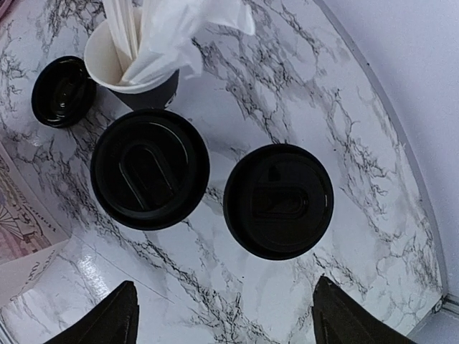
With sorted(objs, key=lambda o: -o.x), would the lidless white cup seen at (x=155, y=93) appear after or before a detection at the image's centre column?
After.

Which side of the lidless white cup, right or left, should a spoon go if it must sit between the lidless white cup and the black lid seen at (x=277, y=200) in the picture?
Right.

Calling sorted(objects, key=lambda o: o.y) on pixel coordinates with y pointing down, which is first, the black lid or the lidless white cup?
The lidless white cup.

